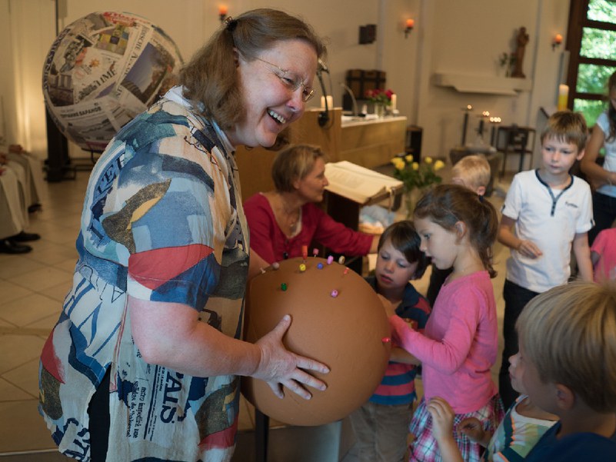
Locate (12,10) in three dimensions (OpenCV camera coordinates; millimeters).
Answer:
(-3706, -2770, 7317)

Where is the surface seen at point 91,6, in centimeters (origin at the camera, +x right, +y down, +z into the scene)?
(-289, -299, 779)

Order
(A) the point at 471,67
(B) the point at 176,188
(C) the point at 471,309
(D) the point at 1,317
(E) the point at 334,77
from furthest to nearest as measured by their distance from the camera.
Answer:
(A) the point at 471,67, (E) the point at 334,77, (D) the point at 1,317, (C) the point at 471,309, (B) the point at 176,188

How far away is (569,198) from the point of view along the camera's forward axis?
8.80 feet

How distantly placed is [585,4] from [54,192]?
11.0m

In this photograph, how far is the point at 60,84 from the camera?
2.93 m

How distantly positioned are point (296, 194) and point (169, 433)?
1.57m

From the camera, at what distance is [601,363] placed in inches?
40.8

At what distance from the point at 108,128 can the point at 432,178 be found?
2.22 metres

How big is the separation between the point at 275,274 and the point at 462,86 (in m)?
10.9

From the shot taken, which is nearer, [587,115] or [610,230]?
[610,230]

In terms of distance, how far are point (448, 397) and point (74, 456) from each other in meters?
1.12

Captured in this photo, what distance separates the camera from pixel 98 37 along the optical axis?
2893 mm

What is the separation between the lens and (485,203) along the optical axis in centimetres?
209

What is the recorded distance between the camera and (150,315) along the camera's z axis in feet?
3.49

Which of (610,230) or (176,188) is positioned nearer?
(176,188)

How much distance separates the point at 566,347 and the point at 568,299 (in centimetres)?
9

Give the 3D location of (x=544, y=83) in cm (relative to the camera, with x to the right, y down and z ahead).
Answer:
(504, -315, 1267)

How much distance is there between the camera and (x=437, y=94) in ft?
38.0

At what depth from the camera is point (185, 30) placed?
831cm

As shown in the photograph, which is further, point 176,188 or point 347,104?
point 347,104

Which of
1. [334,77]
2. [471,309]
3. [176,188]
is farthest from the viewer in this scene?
[334,77]

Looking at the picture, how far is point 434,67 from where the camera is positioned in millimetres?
11471
